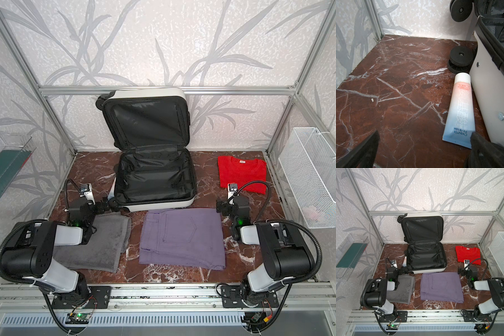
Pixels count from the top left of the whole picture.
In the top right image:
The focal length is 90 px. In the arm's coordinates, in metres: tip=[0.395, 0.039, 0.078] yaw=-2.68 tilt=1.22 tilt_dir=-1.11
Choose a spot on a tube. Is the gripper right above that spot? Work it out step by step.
Tube: at (460, 107)
Going straight down, the gripper lands at: (424, 152)
Error right in the image ~ 0.066 m
Error up in the image ~ 0.059 m
Image right, in the arm's axes = (cos(yaw), sin(yaw)) = (cos(-2.68), sin(-2.68)) = (-0.895, -0.445)
Image up, in the arm's axes = (-sin(yaw), cos(yaw)) = (0.445, -0.895)
Move = error right * image right + error up * image up = 0.066 * (-0.895, -0.445) + 0.059 * (0.445, -0.895) = (-0.033, -0.082) m
Target = tip + move = (0.395, 0.039) + (-0.033, -0.082) = (0.362, -0.043) m
Length of the move = sqrt((-0.033)**2 + (-0.082)**2) = 0.088 m
Lined up (within 0.02 m)? 0.088 >= 0.02, so no
